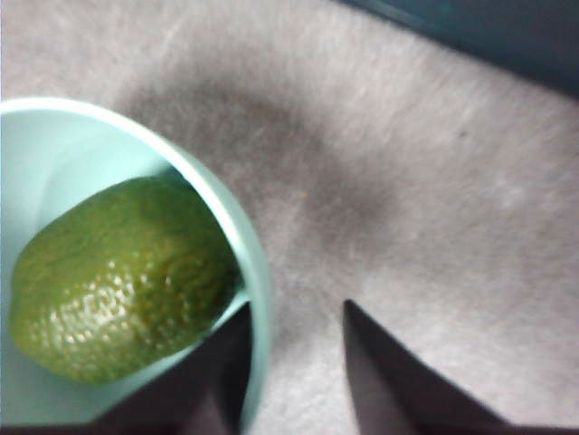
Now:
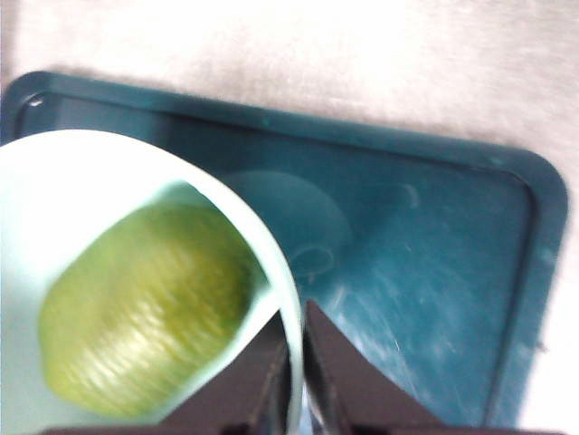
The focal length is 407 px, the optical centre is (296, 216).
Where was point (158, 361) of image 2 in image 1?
moved
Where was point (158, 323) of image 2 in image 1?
moved
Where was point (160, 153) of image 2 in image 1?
moved
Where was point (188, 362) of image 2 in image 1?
moved
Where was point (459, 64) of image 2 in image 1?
out of view
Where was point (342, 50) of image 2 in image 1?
out of view
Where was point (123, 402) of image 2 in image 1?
moved
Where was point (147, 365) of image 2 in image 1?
moved
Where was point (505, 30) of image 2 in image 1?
out of view
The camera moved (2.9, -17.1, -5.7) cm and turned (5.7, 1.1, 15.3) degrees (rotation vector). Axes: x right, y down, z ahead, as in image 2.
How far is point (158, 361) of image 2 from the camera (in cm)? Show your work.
Match in image 1: it moved, so can't triangulate
Estimated depth ~ 11.8 cm
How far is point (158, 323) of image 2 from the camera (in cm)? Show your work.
Match in image 1: it moved, so can't triangulate
Estimated depth ~ 11.7 cm
